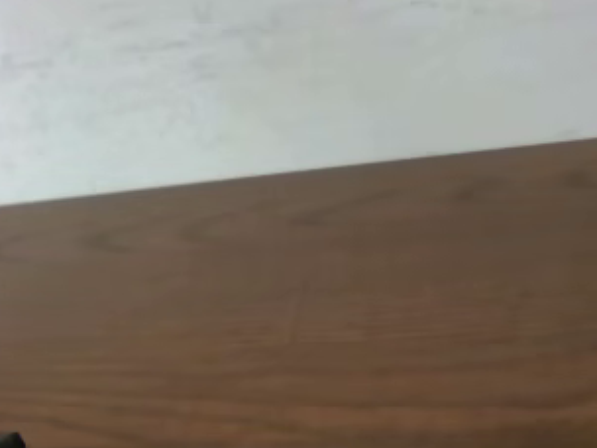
Which is closer to the camera if you compare the surface at 10,219 and the surface at 271,399?
The surface at 271,399
Can you measure the surface at 32,397 to the surface at 232,423?
Approximately 14.2 cm
Please determine whether the surface at 232,423 is closer to the camera than the surface at 360,230. (Y/N)
Y
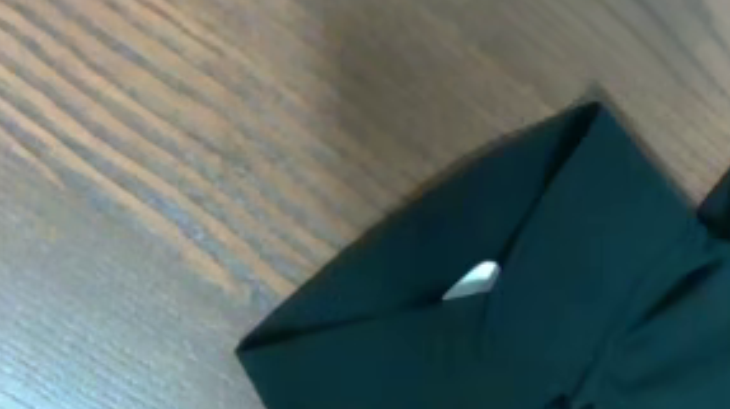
Can you measure the surface at 153,374 to the surface at 301,115?
Approximately 11.4 cm
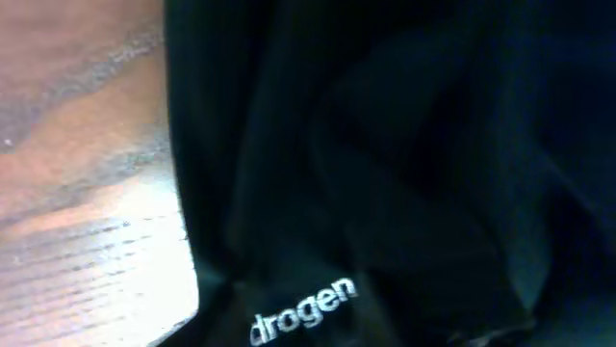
Can you measure the surface at 603,119 to the surface at 132,52?
Approximately 13.9 cm
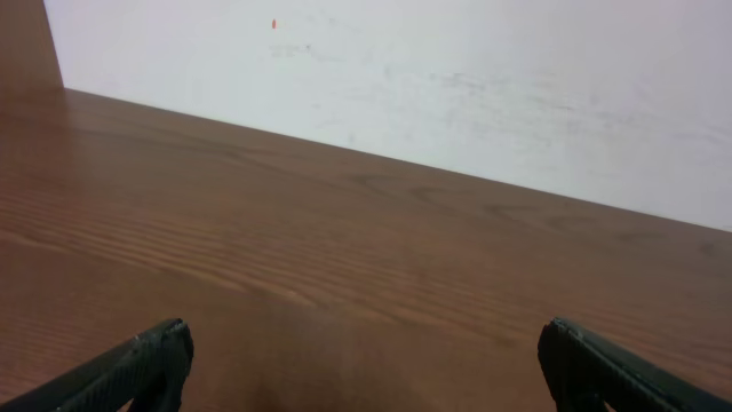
Can you measure the surface at 238,310 to the surface at 281,87?
Approximately 38.7 cm
